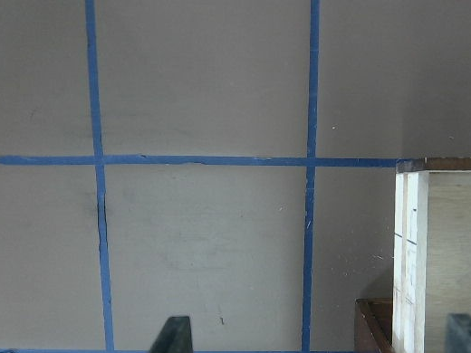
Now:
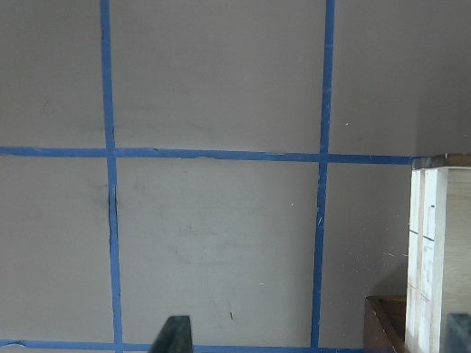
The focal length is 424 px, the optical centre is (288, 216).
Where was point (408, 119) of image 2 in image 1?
[394, 122]
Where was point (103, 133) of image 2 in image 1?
[91, 140]
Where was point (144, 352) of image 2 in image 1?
out of view
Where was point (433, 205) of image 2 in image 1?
[415, 208]
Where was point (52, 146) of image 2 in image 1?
[40, 154]
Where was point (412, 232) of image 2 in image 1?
[397, 235]
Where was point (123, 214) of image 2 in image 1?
[112, 221]
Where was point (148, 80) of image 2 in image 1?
[135, 87]
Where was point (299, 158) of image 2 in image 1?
[286, 163]
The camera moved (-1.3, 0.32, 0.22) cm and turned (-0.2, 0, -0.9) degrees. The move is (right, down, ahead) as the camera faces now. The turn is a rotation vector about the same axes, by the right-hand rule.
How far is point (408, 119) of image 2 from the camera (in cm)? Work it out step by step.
Same point in image 1: (394, 122)
Lens distortion: small
Without the rotation = (394, 122) rotated by (0.2, 0, 0.9) degrees = (396, 122)
Parallax in x = 396 - 408 = -12 px
Pixels from centre = 396 - 288 = 108 px
Depth = (focal length * move right - pixels from centre * move ahead) / parallax = (424 * (-1.3) - 108 * 0.22) / (-12) = (-551.2 - 23.76) / (-12) = -574.96 / (-12) = 47.9 cm
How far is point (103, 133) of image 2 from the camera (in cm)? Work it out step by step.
Same point in image 1: (91, 140)
Lens distortion: small
Without the rotation = (91, 140) rotated by (0.2, 0, 0.9) degrees = (92, 135)
Parallax in x = 92 - 103 = -11 px
Pixels from centre = 92 - 288 = -196 px
Depth = (focal length * move right - pixels from centre * move ahead) / parallax = (424 * (-1.3) - (-196) * 0.22) / (-11) = (-551.2 - (-43.12)) / (-11) = -508.08 / (-11) = 46.2 cm
